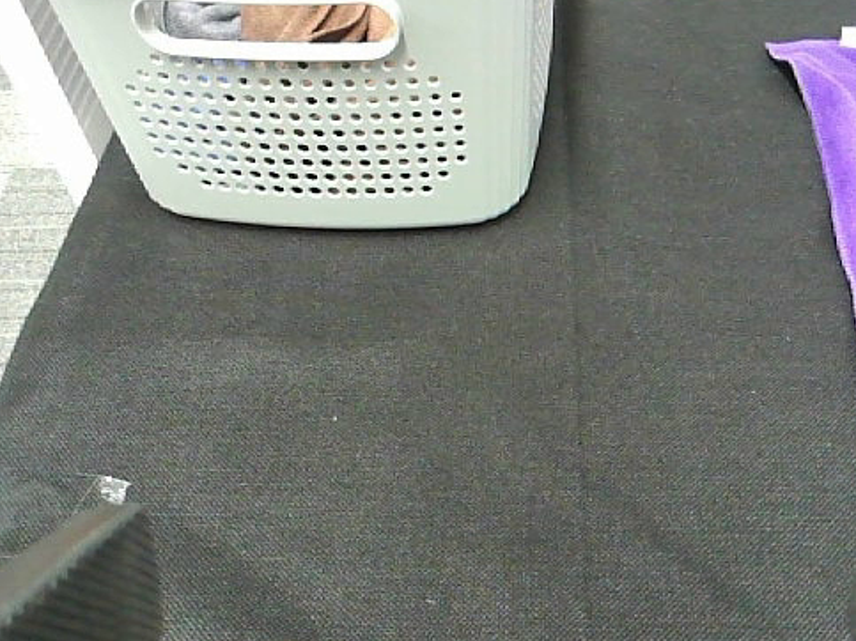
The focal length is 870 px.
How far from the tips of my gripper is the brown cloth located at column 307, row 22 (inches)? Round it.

Roughly 13in

